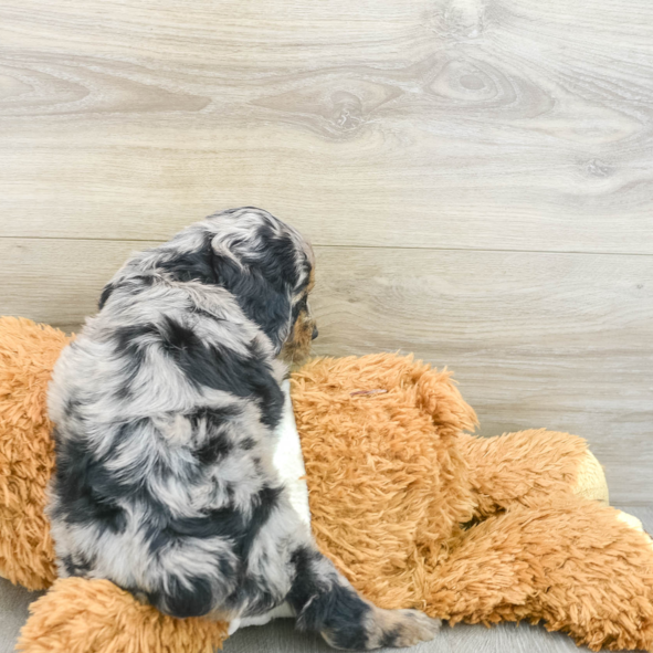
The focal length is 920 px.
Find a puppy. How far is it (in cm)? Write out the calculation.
Location: (200, 436)
Edge pixels: (164, 244), (233, 615)
Size in pixels = sqrt((233 - 164)^2 + (615 - 244)^2) = 377 px
Actual size ≈ 22.3 cm
Distance from the camera = focal length * actual size / size in pixels = 920 * 22.3 / 377 = 54.4 cm
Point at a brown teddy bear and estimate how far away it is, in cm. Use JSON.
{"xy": [354, 495], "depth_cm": 58.8}
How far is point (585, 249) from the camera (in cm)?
68.7
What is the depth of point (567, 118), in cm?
65.9
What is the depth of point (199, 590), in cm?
51.0
